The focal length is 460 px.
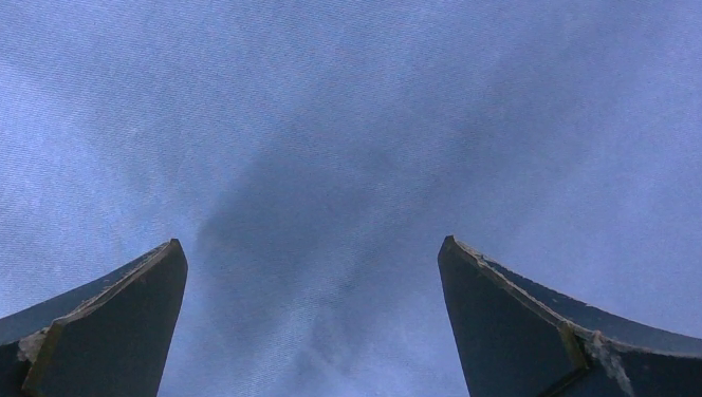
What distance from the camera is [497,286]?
106 mm

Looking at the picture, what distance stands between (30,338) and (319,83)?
0.118 metres

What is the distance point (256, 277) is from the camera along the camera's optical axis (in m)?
0.169

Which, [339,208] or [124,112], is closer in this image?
[124,112]

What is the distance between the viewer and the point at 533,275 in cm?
19.7

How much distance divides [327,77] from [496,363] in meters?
0.105

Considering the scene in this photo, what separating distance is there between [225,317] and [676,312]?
0.661ft

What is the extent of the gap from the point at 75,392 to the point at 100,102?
9.9 centimetres

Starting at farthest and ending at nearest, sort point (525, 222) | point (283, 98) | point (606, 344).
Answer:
point (525, 222), point (283, 98), point (606, 344)

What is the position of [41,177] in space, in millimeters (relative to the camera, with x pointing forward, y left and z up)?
(145, 104, 7)

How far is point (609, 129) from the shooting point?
0.190 m

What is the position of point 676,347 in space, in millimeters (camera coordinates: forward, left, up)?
(68, -46, -21)

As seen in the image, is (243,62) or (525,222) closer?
(243,62)

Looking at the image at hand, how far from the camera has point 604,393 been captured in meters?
0.069

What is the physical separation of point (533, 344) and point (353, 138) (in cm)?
9.8

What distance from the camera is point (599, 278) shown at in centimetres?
20.5

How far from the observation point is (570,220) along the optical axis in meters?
0.195

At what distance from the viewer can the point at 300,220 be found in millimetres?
169

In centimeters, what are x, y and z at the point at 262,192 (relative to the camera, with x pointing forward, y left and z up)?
(16.3, 3.2, 0.2)

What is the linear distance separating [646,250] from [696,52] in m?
0.083

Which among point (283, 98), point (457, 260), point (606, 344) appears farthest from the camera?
point (283, 98)

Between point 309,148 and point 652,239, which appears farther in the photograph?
point 652,239

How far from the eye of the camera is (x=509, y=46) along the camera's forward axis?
173mm
